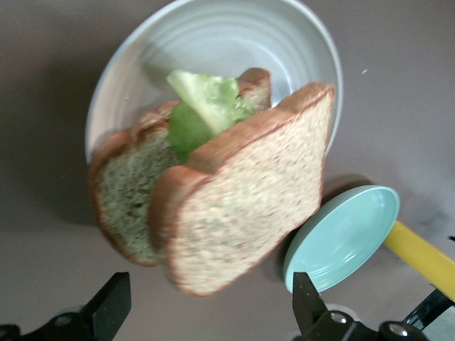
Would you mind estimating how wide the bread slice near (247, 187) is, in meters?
0.110m
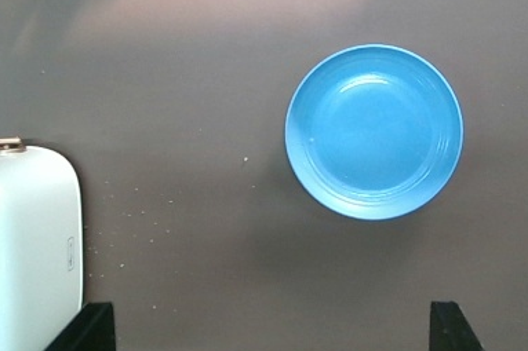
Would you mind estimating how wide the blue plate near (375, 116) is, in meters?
0.199m
